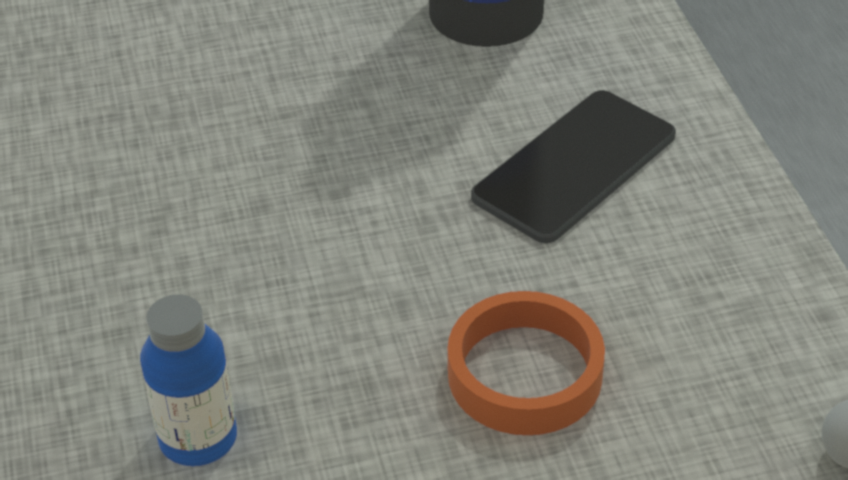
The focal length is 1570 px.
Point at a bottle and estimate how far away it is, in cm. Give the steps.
Position in the image: (187, 383)
Endpoints: (146, 388), (227, 372)
Apparent size = √((227 - 146)² + (388 - 372)²) = 83 px
True size ≈ 4.5 cm
Distance = focal length · true size / apparent size = 1570 · 4.5 / 83 = 85.1 cm
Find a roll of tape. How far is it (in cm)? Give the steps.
Position in the image: (519, 408)
Endpoints: (448, 363), (603, 363)
Apparent size = 603 - 448 = 155 px
True size ≈ 9.1 cm
Distance = focal length · true size / apparent size = 1570 · 9.1 / 155 = 92.2 cm
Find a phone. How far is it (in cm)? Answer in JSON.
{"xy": [572, 166], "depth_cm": 106.2}
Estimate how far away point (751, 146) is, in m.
1.09
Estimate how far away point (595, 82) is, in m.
1.14
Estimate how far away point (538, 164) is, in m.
1.06
